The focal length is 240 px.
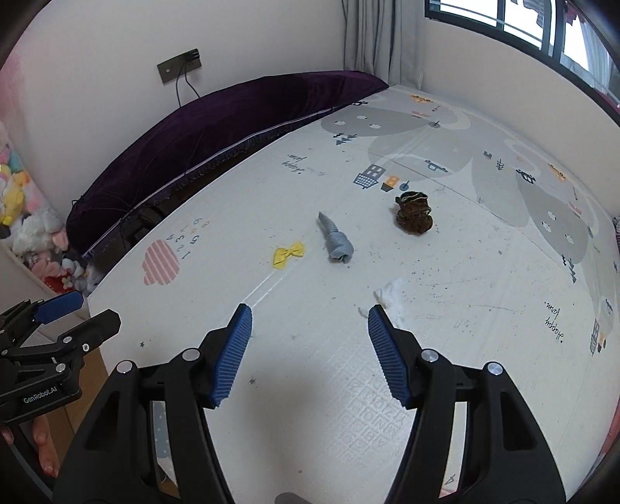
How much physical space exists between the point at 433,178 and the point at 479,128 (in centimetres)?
60.1

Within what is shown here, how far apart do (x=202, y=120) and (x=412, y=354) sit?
804 millimetres

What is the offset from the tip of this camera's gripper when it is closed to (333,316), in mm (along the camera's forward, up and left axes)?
(267, -78, -40)

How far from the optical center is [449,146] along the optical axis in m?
0.662

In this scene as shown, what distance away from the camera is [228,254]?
48.8cm

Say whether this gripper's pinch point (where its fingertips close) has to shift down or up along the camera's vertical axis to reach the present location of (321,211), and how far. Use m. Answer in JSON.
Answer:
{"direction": "up", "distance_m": 0.121}

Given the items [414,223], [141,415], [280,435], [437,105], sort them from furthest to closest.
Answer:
1. [437,105]
2. [414,223]
3. [280,435]
4. [141,415]

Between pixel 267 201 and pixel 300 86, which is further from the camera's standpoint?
pixel 300 86

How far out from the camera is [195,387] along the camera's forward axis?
0.207 feet

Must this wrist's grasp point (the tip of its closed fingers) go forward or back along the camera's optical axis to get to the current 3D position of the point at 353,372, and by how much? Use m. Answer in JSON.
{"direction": "forward", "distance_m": 0.209}

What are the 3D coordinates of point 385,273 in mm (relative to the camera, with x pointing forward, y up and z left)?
(434, -46, -143)

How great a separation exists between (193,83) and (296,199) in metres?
0.683

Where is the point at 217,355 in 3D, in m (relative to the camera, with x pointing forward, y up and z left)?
(0.078, -0.040, 0.035)

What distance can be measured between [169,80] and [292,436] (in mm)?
1085

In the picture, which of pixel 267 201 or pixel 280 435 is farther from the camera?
pixel 267 201

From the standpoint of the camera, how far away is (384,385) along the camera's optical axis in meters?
0.319

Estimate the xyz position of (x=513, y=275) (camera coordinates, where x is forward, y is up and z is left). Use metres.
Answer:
(0.380, -0.058, -0.447)

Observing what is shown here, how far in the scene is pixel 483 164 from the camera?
609mm

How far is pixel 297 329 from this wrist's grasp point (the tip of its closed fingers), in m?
0.277

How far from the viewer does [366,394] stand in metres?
0.315

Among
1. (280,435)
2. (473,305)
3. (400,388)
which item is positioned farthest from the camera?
(473,305)

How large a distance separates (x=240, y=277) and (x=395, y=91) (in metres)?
1.222

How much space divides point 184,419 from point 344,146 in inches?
29.00

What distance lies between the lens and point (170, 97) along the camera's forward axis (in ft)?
2.138

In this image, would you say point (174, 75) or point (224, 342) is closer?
point (224, 342)

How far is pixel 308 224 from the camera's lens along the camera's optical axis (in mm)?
512

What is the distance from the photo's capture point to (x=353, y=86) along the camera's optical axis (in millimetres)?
889
